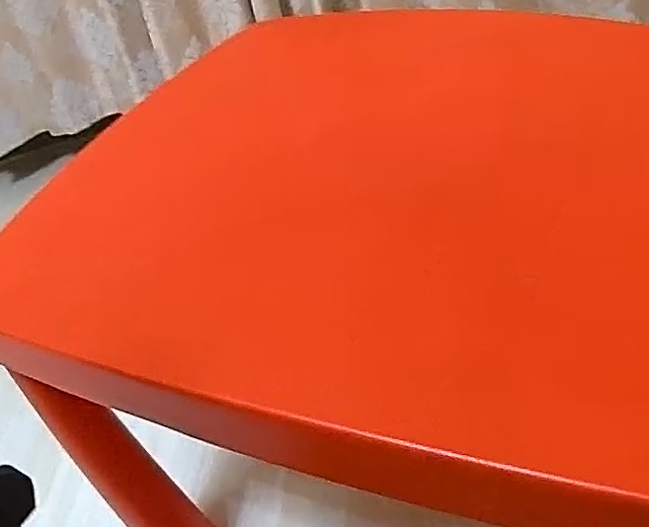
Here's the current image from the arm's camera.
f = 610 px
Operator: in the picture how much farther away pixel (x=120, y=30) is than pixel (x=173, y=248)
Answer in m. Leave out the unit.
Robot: 0.972
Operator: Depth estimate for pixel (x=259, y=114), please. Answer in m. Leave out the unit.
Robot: 0.492
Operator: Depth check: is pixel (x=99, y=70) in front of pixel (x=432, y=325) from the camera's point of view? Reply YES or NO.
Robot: NO
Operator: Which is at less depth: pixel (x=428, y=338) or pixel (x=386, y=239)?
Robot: pixel (x=428, y=338)
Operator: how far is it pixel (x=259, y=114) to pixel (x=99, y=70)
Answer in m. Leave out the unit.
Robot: 1.182
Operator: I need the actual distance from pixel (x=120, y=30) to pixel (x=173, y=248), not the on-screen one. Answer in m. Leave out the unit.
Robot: 1.195
